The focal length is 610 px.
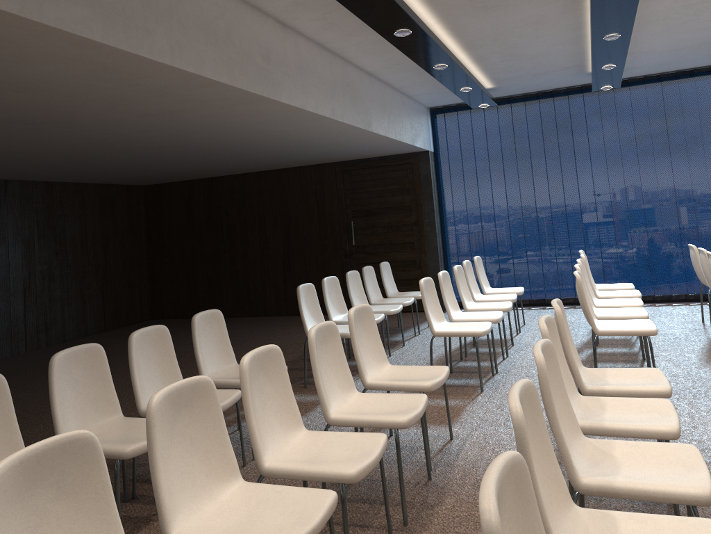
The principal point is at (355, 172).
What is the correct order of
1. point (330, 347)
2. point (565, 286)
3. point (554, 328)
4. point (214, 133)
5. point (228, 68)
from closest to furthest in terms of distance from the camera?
1. point (554, 328)
2. point (330, 347)
3. point (228, 68)
4. point (214, 133)
5. point (565, 286)

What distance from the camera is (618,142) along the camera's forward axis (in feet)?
28.3

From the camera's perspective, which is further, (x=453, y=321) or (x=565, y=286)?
(x=565, y=286)

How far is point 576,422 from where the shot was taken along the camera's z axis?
2.49 m

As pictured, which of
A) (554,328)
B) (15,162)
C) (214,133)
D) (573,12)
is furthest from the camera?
(15,162)

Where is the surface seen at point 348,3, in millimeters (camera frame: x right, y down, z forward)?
(-45, -1157, 4170)

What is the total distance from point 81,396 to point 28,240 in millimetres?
6588

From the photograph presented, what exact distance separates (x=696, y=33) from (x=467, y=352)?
4.19m

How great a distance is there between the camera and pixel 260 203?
1040 cm

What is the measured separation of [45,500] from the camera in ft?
5.43

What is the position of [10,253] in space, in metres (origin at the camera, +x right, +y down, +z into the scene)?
(-4.87, 1.13, 8.59)

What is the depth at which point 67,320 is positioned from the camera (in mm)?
9384

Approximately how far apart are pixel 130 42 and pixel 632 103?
7297 millimetres

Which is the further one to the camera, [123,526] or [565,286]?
[565,286]

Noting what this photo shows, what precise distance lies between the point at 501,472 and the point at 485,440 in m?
2.85

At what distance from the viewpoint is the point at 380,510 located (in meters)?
3.02

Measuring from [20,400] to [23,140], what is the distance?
2499mm

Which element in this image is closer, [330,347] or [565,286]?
[330,347]

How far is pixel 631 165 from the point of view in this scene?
28.0 ft

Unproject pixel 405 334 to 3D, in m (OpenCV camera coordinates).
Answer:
(0.62, 2.02, 7.61)

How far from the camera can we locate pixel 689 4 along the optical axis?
5.53 meters

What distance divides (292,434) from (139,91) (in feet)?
8.46

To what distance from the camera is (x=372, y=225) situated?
9.68m
